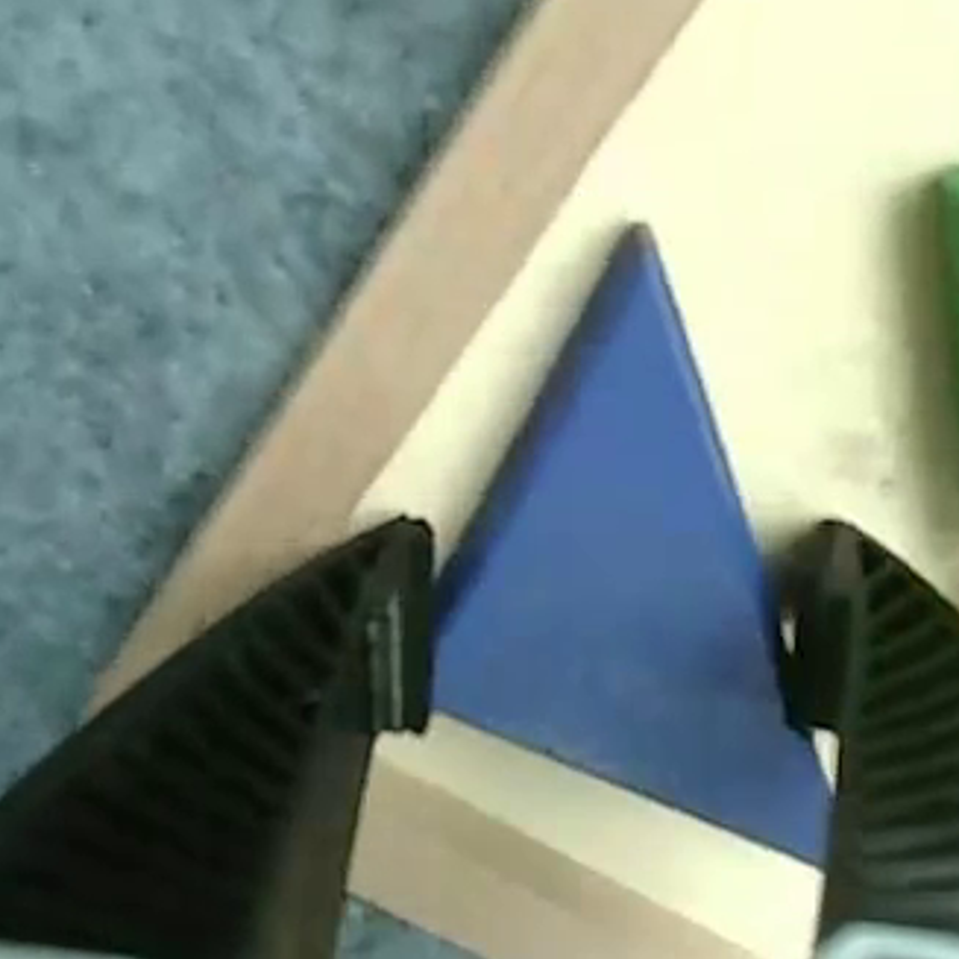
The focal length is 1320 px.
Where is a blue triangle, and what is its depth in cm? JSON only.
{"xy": [608, 602], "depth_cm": 11.6}
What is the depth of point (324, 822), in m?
0.10
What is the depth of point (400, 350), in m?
0.10
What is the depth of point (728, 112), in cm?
10.5
